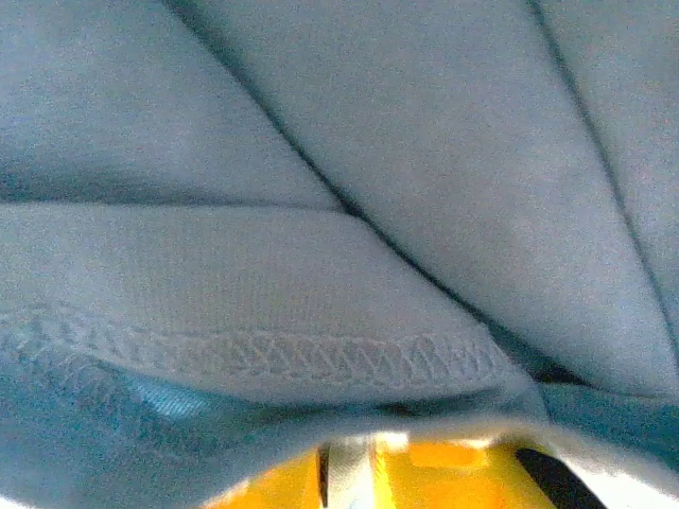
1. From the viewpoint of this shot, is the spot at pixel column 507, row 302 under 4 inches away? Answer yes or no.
yes
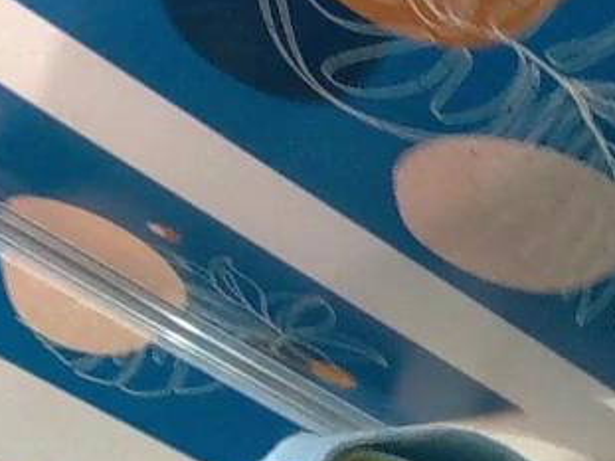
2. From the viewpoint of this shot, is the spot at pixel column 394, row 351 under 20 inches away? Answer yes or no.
no
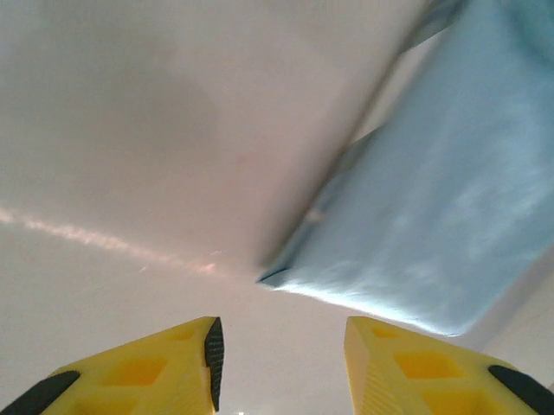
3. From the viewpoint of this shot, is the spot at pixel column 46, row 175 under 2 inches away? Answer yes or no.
no
